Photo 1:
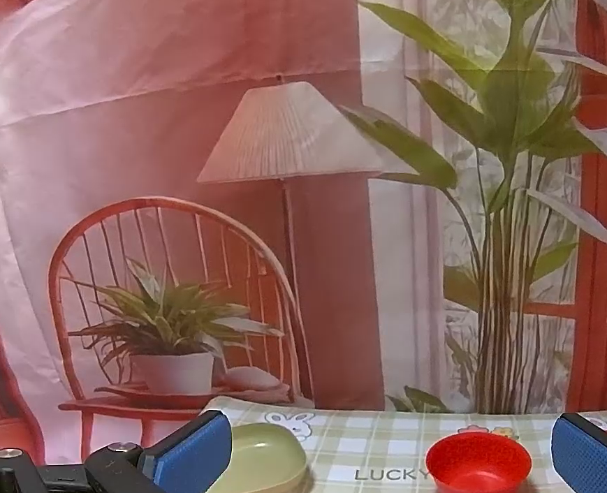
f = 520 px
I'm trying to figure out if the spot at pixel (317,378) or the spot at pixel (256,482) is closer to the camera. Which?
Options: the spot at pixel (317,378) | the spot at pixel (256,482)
the spot at pixel (256,482)
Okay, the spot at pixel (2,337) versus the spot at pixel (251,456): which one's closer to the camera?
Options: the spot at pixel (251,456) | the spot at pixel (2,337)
the spot at pixel (251,456)
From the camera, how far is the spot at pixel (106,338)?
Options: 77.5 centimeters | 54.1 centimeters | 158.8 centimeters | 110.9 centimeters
77.5 centimeters
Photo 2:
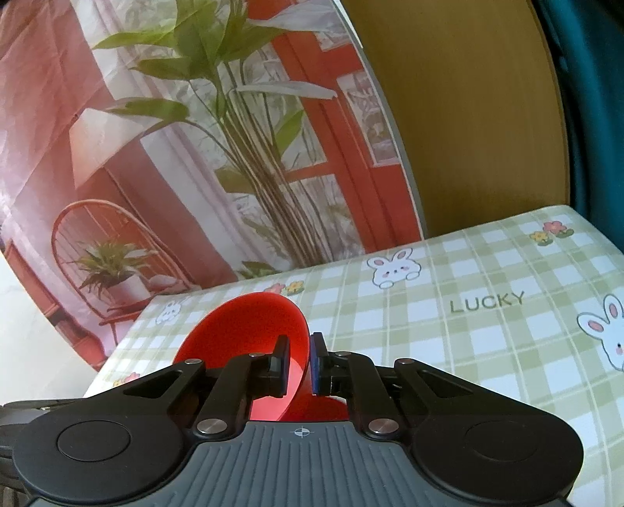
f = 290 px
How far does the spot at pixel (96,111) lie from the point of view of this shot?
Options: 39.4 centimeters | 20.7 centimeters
39.4 centimeters
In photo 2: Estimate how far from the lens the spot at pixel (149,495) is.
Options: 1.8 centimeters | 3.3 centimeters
3.3 centimeters
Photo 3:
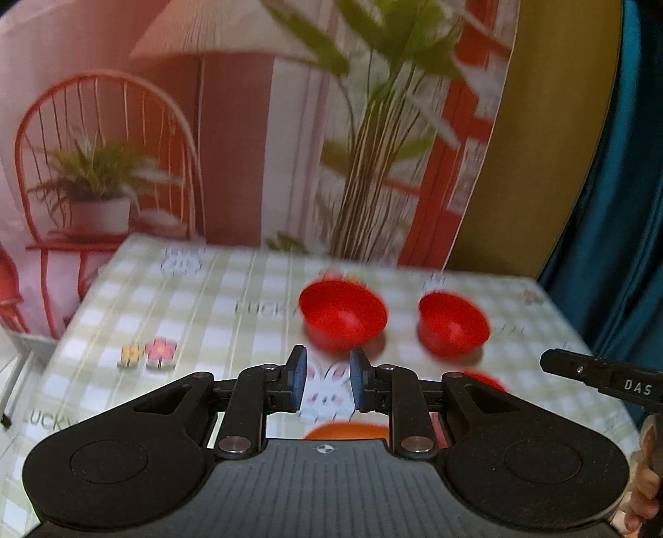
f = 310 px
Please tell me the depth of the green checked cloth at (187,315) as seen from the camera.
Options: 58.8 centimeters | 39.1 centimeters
39.1 centimeters
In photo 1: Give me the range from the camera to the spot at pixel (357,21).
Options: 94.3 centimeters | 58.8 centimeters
58.8 centimeters
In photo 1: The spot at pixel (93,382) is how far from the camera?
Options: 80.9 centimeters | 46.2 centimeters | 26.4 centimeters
80.9 centimeters
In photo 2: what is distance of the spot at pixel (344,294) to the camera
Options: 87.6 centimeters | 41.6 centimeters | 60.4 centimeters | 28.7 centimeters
41.6 centimeters
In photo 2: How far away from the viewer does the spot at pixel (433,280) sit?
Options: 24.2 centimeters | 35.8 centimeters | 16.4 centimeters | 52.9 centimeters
35.8 centimeters
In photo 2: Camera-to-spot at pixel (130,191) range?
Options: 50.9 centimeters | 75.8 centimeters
50.9 centimeters
